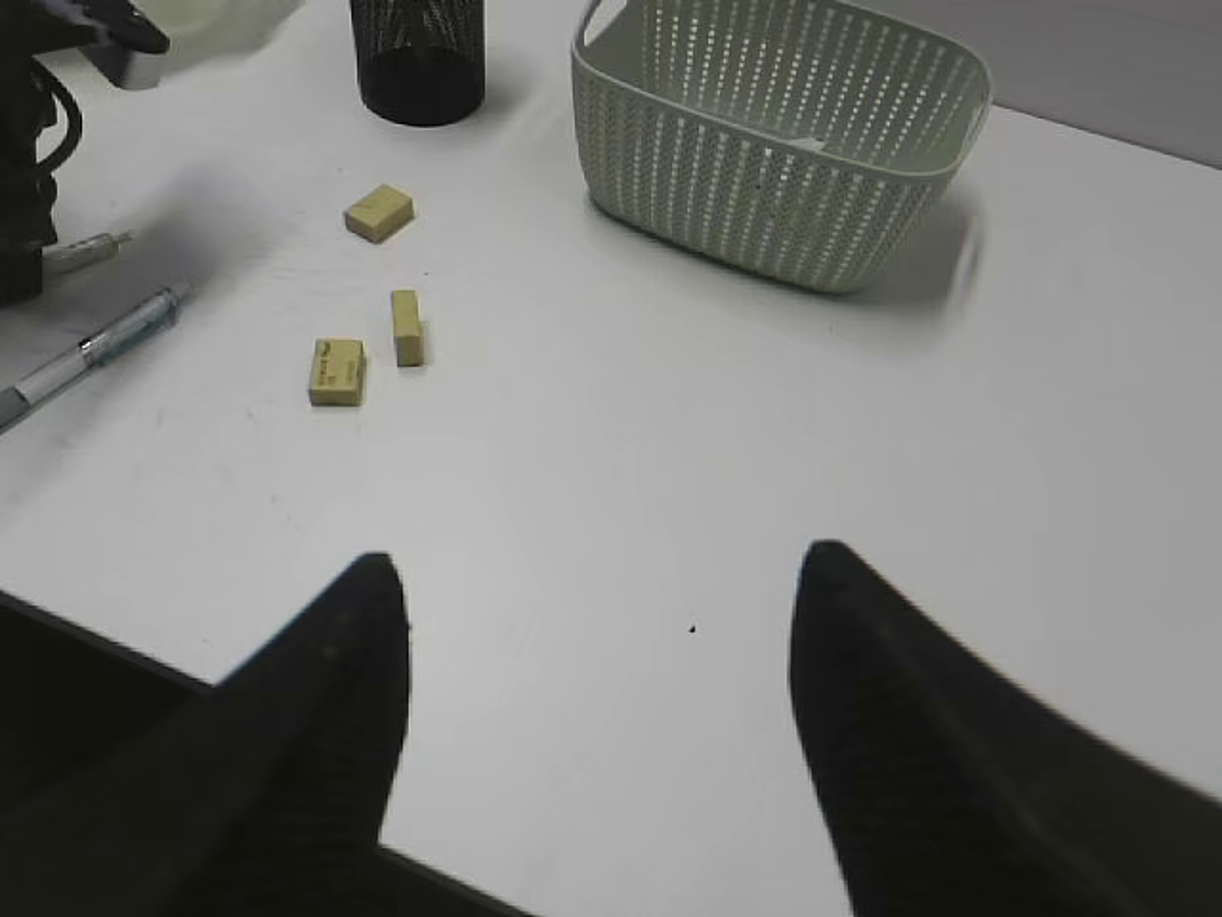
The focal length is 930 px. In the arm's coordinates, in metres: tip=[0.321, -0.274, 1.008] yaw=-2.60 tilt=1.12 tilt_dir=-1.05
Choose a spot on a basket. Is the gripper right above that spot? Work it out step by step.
Basket: at (783, 144)
Spot straight below the gripper: below the image
Gap right in the image ≈ 0.095 m
Gap up in the image ≈ 0.314 m
Image right, in the arm's axes = (cos(yaw), sin(yaw)) = (cos(-2.60), sin(-2.60)) = (-0.857, -0.516)
Image up, in the arm's axes = (-sin(yaw), cos(yaw)) = (0.516, -0.857)
Move = gap right × image right + gap up × image up = 0.095 × (-0.857, -0.516) + 0.314 × (0.516, -0.857) = (0.081, -0.318) m
Goal = tip + move = (0.321, -0.274) + (0.081, -0.318) = (0.402, -0.592) m
Length of the move = √(0.081² + (-0.318)²) = 0.328 m
Lined up (within 0.02 m)? 0.328 ≥ 0.02, so no
